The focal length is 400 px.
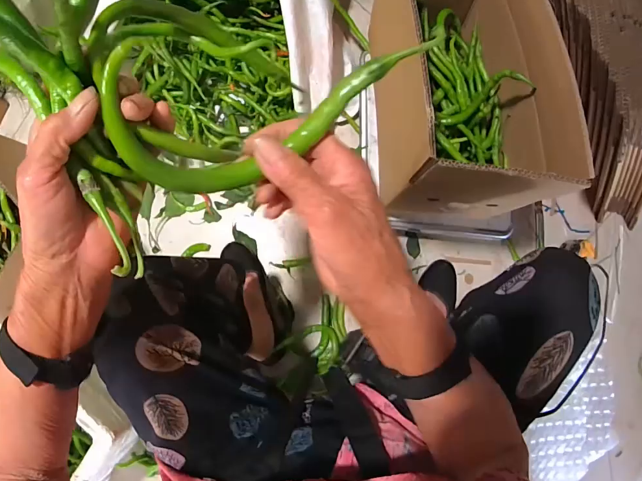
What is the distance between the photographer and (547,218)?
76.0 cm

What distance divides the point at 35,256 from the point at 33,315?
4.2 cm

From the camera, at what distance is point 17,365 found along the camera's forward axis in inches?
7.66

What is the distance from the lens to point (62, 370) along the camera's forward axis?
216mm

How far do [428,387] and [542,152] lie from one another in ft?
1.12

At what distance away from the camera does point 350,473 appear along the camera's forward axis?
1.139ft

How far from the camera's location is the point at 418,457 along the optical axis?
368 mm

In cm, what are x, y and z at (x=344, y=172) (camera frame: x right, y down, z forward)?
(1.5, -4.1, 24.4)

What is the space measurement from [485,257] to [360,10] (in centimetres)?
59.0

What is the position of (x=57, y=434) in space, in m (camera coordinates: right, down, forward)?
(-0.187, 0.151, 0.226)

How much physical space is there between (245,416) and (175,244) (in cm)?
44.9

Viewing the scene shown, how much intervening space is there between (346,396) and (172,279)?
25.5 centimetres

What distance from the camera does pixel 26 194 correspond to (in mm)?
167

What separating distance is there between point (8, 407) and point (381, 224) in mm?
283

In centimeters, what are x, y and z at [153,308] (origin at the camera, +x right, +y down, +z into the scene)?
(-14.1, 5.9, 31.6)

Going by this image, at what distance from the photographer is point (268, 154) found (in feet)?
0.77

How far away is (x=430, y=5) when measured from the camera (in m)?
0.57

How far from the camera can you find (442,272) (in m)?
0.76
